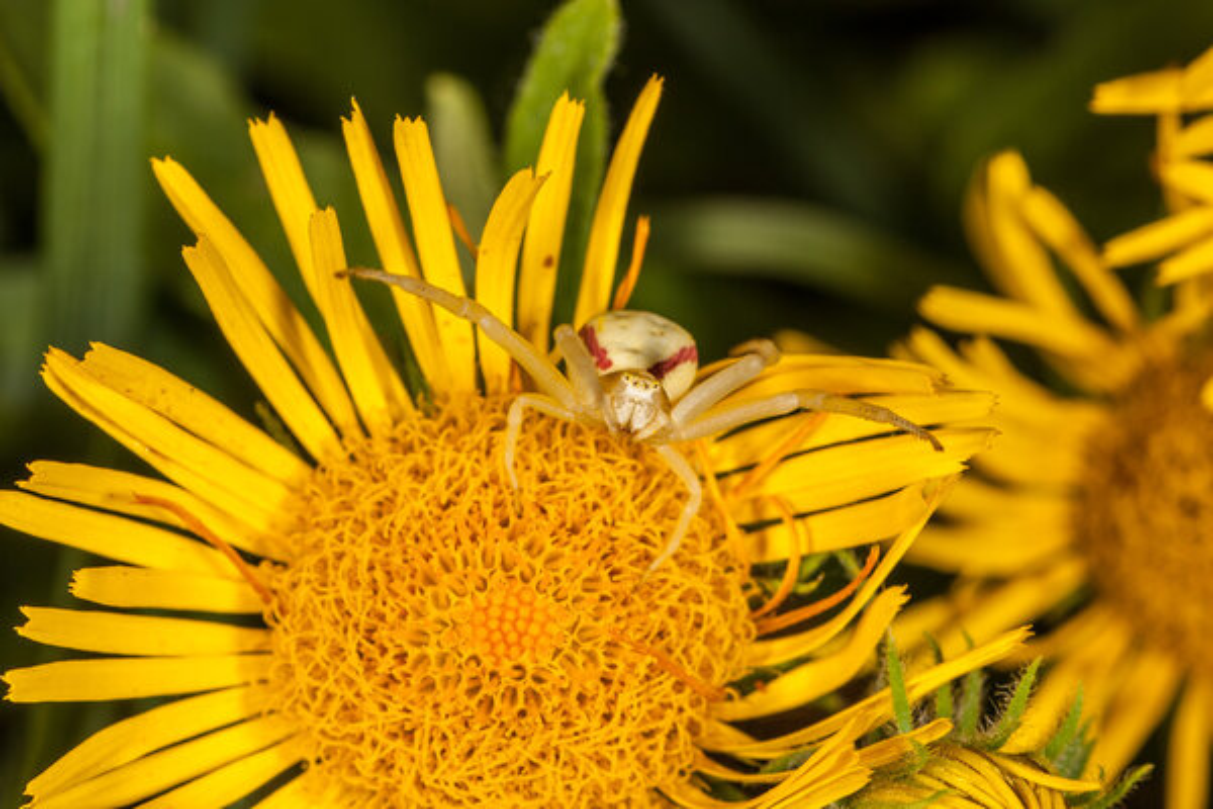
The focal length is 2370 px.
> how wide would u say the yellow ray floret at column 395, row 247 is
0.1 cm
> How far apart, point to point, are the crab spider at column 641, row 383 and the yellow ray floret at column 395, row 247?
1.0 cm
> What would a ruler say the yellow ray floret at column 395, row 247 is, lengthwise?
1.1 cm
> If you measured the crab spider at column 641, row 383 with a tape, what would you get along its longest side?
2.2 cm
